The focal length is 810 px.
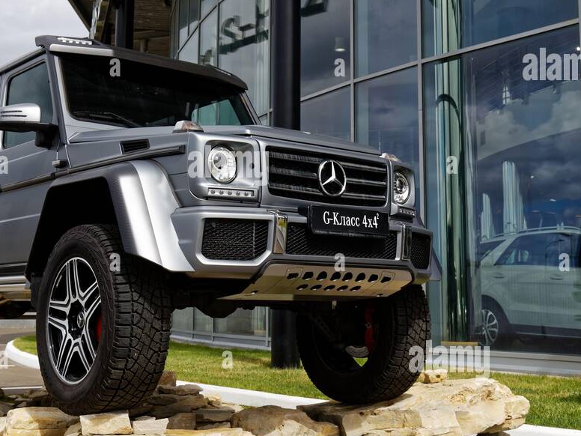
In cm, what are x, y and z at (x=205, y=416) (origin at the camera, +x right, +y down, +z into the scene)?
(-52, 122, 495)

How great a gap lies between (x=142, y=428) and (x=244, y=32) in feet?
43.7

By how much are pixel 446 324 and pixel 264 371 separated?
8.96 ft

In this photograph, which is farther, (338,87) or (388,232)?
(338,87)

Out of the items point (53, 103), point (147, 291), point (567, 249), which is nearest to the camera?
point (147, 291)

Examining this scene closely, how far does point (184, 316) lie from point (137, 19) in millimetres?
12173

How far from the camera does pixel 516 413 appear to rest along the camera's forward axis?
5388mm

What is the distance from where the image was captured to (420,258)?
4722 mm

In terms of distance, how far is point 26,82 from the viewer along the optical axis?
523 cm

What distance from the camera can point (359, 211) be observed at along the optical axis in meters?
4.28

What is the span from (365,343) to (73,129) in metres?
2.24

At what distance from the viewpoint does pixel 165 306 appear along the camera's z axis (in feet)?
13.0

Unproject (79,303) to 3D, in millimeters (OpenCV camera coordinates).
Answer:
(-1118, 452, 4214)

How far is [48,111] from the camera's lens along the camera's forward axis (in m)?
4.92

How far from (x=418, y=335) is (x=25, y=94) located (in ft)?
9.74

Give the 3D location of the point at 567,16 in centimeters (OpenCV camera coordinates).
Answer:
(338, -248, 1011)

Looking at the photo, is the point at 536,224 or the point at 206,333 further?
the point at 206,333

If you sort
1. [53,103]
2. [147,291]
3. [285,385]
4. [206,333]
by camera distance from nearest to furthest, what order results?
[147,291], [53,103], [285,385], [206,333]

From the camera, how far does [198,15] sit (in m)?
19.7

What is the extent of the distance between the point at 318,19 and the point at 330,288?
10147mm

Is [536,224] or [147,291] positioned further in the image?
[536,224]

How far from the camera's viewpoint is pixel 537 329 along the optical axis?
995 centimetres

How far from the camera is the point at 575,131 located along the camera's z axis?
987cm
